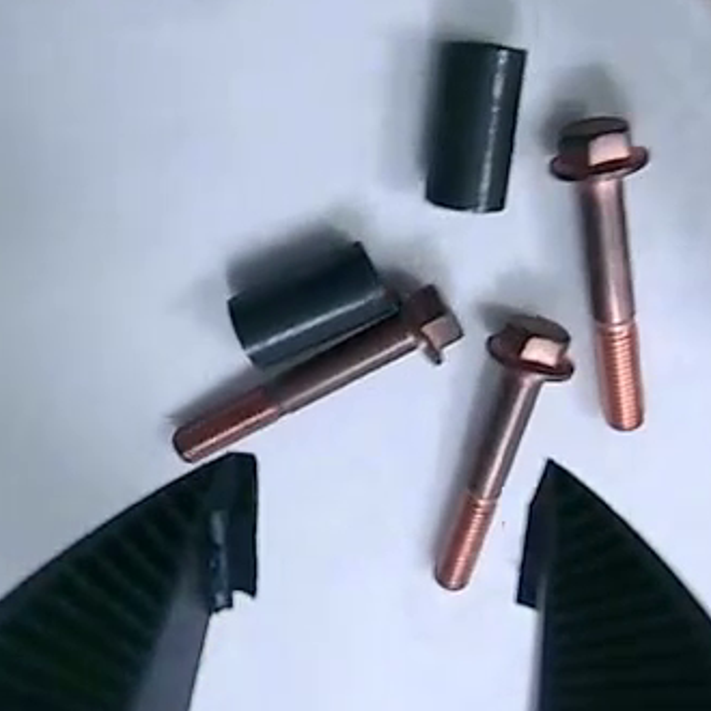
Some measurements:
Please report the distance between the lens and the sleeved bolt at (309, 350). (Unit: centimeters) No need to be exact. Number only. 22
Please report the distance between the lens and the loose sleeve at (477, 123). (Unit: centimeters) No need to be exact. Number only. 19
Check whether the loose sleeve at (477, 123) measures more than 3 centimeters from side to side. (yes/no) no
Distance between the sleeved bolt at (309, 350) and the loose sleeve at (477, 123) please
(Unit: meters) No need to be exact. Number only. 0.06
